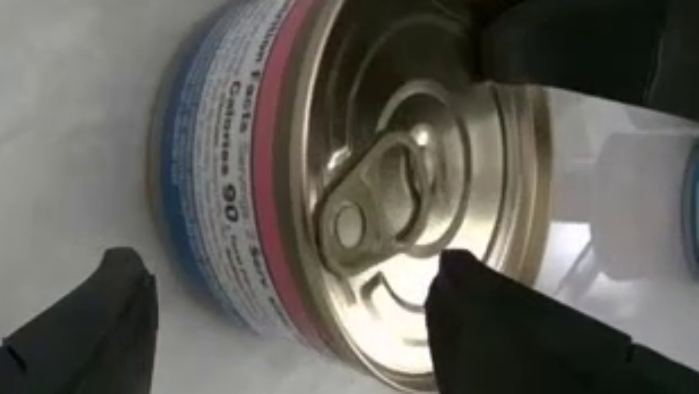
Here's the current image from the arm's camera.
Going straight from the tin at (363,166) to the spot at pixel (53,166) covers 5.5 cm.
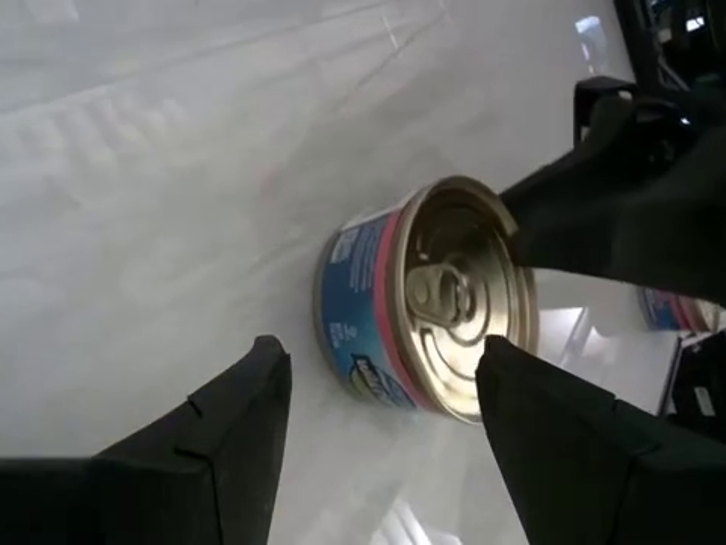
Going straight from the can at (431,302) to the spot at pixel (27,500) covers 12.9 cm.
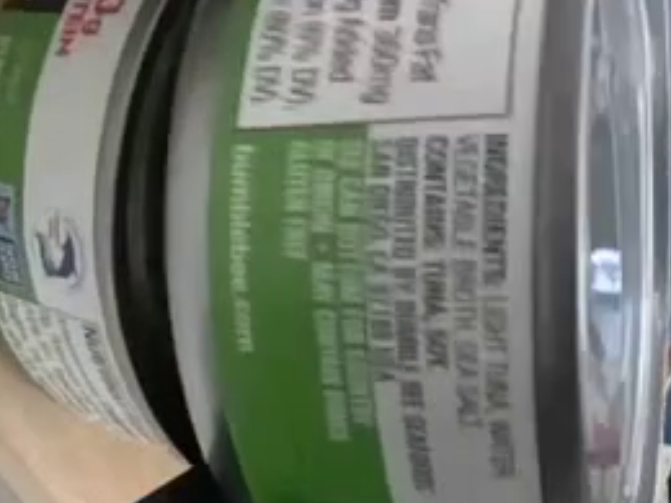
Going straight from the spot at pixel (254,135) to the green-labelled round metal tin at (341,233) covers 1.2 cm.
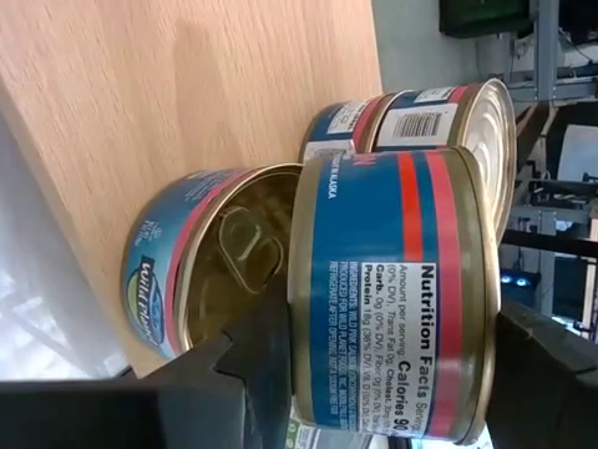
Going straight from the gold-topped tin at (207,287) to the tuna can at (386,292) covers 5.8 cm.
